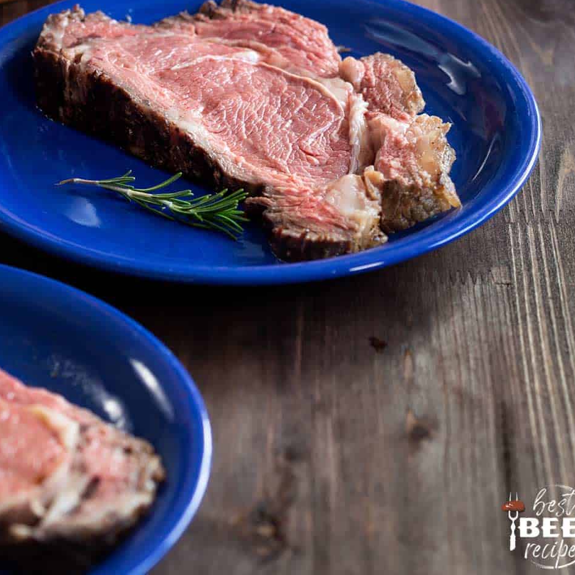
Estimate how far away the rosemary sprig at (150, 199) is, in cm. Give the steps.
Edges: (63, 180), (240, 234)
Actual span ≈ 6.6 cm
Span in pixels = √((240 − 63)² + (234 − 180)²) = 185 px
Focal length ≈ 3100 px
Distance = focal length × actual span ÷ span in pixels = 3100 × 6.6 ÷ 185 = 110.6 cm
